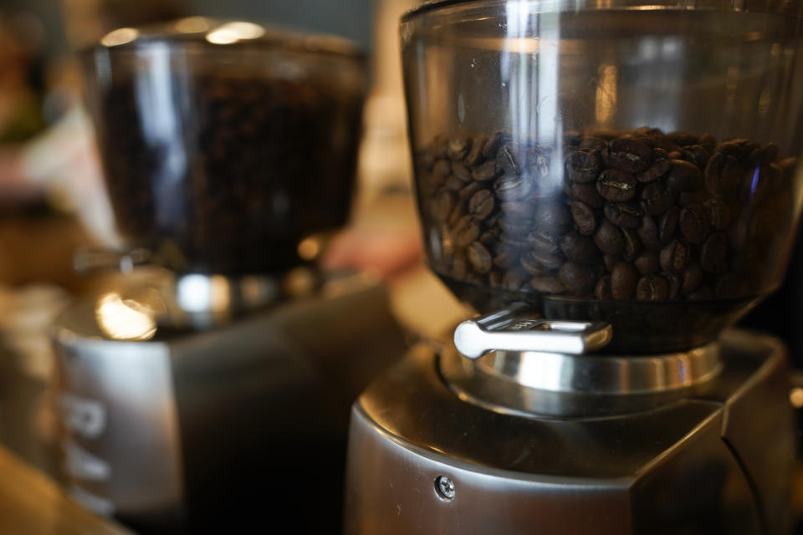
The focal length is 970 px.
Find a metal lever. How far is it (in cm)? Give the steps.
Pixel: (528, 335)
Edges: (454, 333), (611, 335)
Span in the image = √((611 - 454)² + (335 - 333)²) = 157 px
True span ≈ 6.1 cm
Distance from the camera = focal length · true span / span in the image = 970 · 6.1 / 157 = 37.7 cm
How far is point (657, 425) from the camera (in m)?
0.404
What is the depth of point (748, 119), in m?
0.401
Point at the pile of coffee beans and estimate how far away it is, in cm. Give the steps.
Pixel: (606, 215)
Edges: (422, 208), (790, 221)
Span in the image = √((790 - 422)² + (221 - 208)²) = 368 px
True span ≈ 15.2 cm
Distance from the camera = focal length · true span / span in the image = 970 · 15.2 / 368 = 40.1 cm
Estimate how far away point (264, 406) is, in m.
0.569
